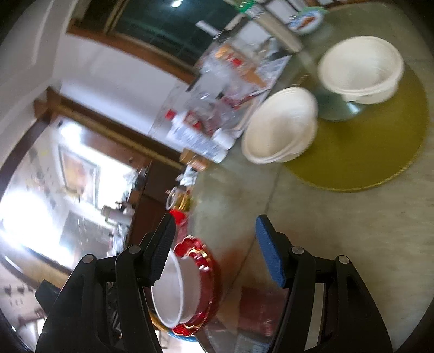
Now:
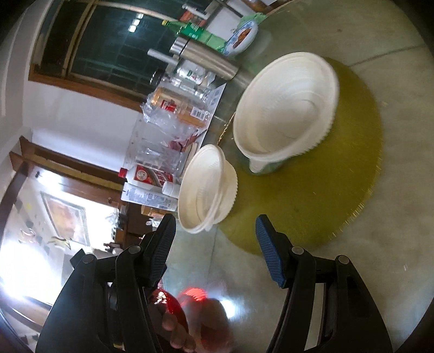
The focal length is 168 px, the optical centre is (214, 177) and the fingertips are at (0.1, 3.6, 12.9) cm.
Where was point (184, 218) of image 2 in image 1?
[253, 149]
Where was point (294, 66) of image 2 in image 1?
[366, 46]
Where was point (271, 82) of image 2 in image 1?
[347, 53]
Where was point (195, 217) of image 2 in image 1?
[266, 149]
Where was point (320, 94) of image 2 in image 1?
[384, 70]
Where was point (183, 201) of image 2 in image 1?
[252, 135]
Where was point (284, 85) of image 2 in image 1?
[356, 58]
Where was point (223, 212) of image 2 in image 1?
[296, 151]
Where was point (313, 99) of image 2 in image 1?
[380, 72]
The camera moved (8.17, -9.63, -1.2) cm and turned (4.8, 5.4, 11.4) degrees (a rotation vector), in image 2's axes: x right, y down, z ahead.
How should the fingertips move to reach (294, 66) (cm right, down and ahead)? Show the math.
Match in image 1: (366, 46)
Lens distortion: too large to triangulate
Estimated depth ≈ 15.8 cm
Right of the camera ≈ 9.9 cm
Down from the camera ≈ -13.8 cm
Offset = (right, down, depth) − fingertips = (9.9, -13.8, 15.8) − (0.1, 3.6, 12.9) = (9.8, -17.4, 2.9) cm
If I closed now, would that point be between the fingertips? no
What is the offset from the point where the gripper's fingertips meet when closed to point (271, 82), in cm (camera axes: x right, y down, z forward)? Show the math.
Match in image 1: (347, 53)
Lens distortion: too large to triangulate
Estimated depth ≈ 19.6 cm
Right of the camera ≈ 7.9 cm
Down from the camera ≈ -13.1 cm
Offset = (right, down, depth) − fingertips = (7.9, -13.1, 19.6) − (0.1, 3.6, 12.9) = (7.8, -16.7, 6.7) cm
If I closed now, would that point be between the fingertips? no
